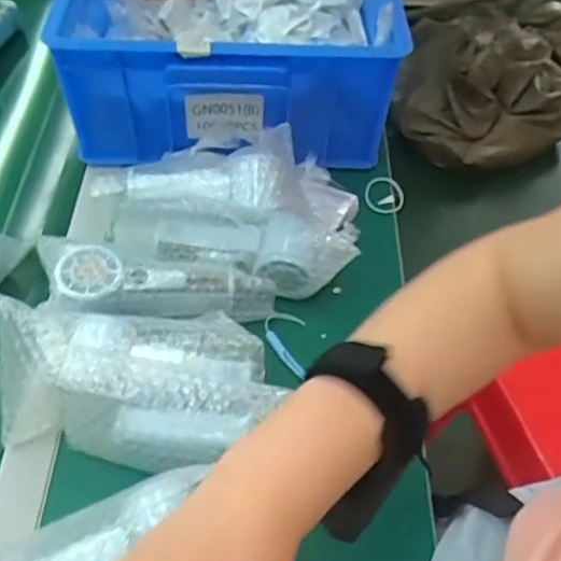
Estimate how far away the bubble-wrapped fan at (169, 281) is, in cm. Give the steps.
Endpoints: (42, 267), (274, 308)
True span ≈ 20.7 cm
Span in the image = sqrt((274 - 42)^2 + (308 - 267)^2) = 236 px
Focal length ≈ 640 px
Distance from the camera = focal length * true span / span in the image = 640 * 20.7 / 236 = 56.1 cm
